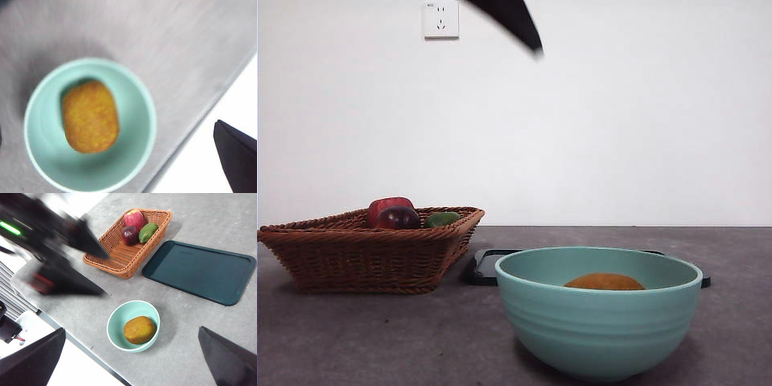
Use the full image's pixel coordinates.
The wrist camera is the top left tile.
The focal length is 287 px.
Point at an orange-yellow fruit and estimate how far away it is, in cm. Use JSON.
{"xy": [90, 117], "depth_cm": 28.2}
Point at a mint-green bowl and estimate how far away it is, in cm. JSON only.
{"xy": [44, 151], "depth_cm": 28.3}
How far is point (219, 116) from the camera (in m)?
0.35
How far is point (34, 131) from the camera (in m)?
0.28
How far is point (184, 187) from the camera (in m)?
0.33
